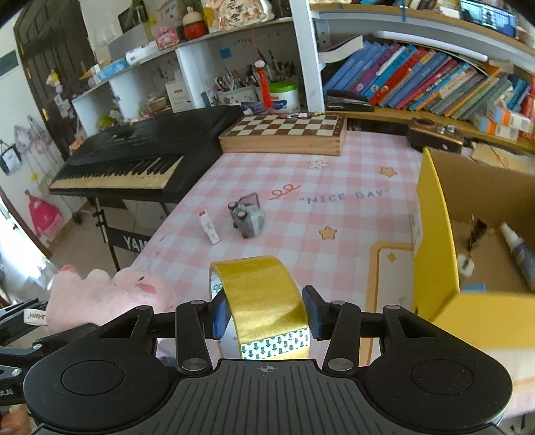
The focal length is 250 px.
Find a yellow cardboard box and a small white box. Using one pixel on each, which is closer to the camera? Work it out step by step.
Yellow cardboard box: at (434, 241), depth ~ 20.8 cm
Small white box: at (209, 227), depth ~ 36.5 cm
Depths: 20.8 < 36.5
Closer to the camera: yellow cardboard box
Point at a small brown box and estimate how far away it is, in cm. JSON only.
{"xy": [434, 137], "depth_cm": 42.4}
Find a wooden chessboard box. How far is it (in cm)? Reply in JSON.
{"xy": [284, 134], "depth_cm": 51.3}
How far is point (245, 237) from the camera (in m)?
0.377
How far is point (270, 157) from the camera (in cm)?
54.1
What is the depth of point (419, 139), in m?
0.452
